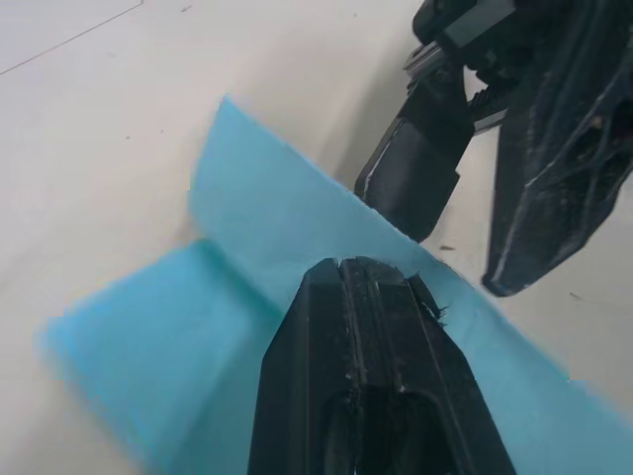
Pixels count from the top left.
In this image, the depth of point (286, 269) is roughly 10.1 centimeters.
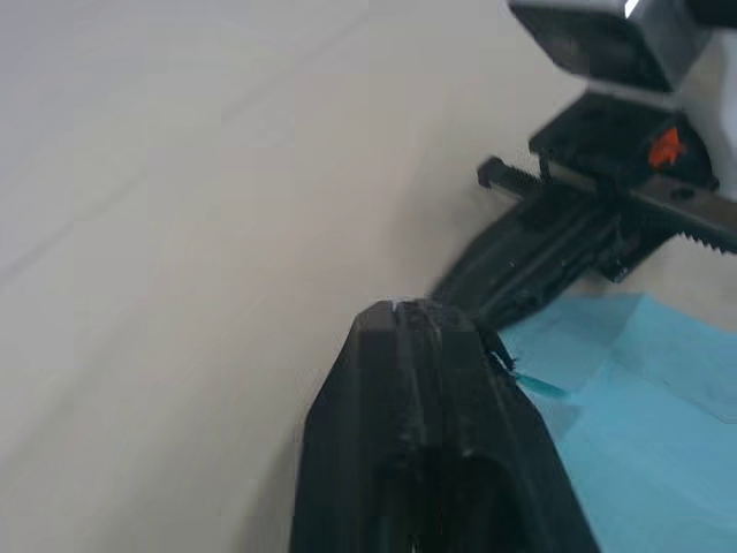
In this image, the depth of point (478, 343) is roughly 7.0 centimeters.
